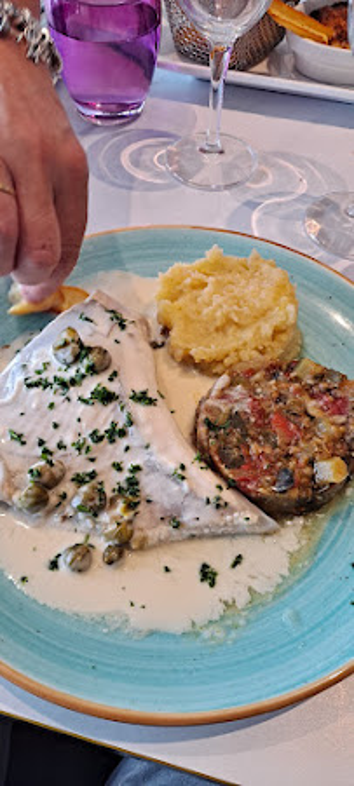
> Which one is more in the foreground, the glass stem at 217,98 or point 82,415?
Point 82,415
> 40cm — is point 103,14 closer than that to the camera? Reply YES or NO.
NO
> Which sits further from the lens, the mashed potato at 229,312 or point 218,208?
Point 218,208
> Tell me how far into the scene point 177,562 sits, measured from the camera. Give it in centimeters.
59.4cm
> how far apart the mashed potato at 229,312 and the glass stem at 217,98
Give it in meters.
0.224m
